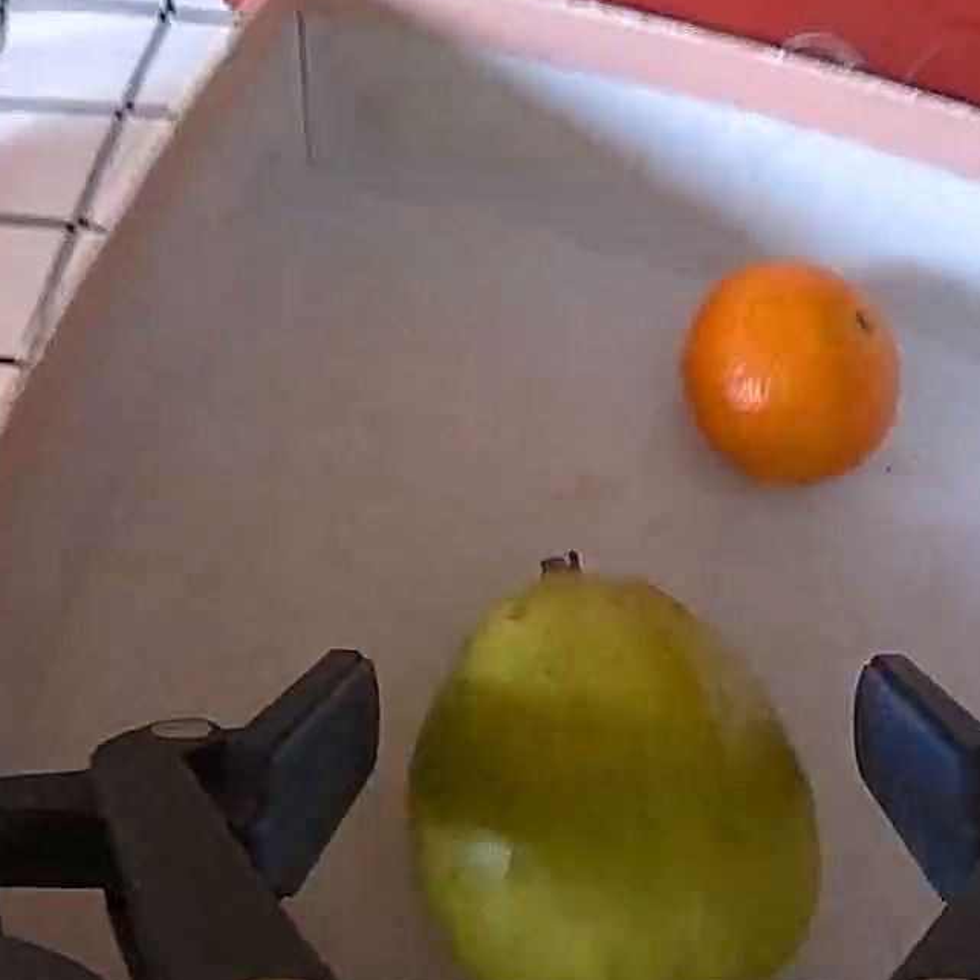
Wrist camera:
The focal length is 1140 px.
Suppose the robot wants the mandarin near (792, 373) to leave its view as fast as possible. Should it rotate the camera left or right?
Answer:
left
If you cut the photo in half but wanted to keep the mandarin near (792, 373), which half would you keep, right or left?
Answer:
right
